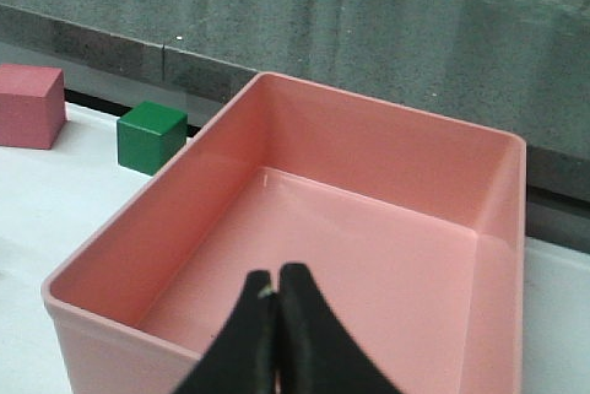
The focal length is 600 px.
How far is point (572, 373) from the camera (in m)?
0.431
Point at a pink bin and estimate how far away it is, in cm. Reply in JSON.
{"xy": [504, 235], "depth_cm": 43.4}
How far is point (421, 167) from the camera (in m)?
0.540
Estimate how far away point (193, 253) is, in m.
0.474
